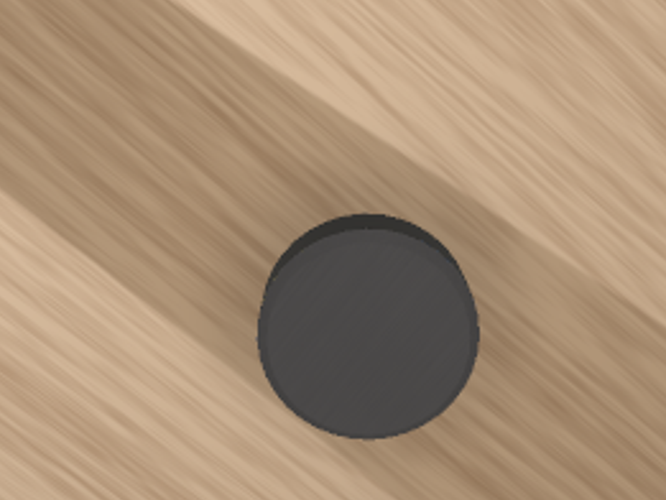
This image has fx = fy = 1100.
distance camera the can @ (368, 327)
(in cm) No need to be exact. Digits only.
41

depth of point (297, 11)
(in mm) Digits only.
420

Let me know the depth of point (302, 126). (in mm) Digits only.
431

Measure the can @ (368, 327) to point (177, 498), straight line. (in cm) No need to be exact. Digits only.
13

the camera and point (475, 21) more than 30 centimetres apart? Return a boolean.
True

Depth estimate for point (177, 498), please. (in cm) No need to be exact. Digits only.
47

